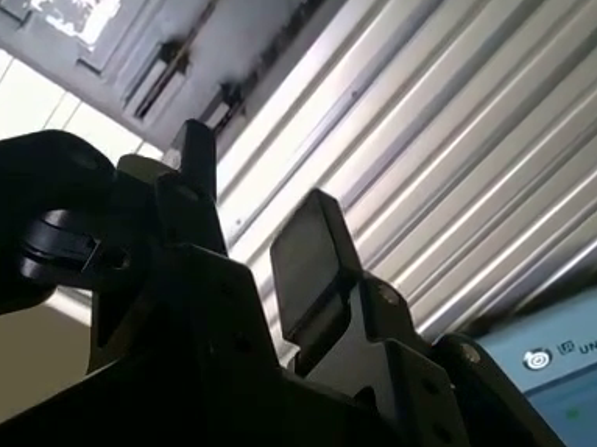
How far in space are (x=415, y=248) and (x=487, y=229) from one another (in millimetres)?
43

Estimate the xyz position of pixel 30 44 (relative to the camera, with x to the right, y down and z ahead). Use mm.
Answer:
(-129, -86, 282)

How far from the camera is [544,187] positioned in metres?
0.37

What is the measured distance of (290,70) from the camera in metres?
0.31

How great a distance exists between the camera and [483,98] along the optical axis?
33.6 centimetres

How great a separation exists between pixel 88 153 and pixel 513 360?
1.131 feet

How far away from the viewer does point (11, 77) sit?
11.78 inches

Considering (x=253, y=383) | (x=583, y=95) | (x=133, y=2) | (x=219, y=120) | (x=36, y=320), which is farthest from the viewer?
(x=36, y=320)

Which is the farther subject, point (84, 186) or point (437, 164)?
point (437, 164)

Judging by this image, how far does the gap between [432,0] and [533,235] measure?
15.9cm

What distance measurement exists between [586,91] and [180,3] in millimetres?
218

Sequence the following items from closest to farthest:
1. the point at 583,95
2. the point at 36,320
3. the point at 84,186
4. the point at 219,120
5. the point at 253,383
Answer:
the point at 253,383, the point at 84,186, the point at 219,120, the point at 583,95, the point at 36,320

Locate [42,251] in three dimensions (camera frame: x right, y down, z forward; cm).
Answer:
(-4.0, 0.4, 9.3)

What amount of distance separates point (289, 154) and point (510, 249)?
151 mm

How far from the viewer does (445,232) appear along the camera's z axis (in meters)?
0.38

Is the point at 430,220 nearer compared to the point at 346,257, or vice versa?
the point at 346,257

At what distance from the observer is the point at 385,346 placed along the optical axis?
0.332ft

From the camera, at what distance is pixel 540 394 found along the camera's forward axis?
1.348 feet

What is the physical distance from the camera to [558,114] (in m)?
0.35

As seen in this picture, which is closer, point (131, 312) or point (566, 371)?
point (131, 312)

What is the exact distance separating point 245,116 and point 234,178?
41mm

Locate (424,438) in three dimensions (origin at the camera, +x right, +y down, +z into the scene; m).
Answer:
(0.016, 0.028, 0.082)

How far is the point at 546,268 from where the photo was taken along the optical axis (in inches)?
15.70
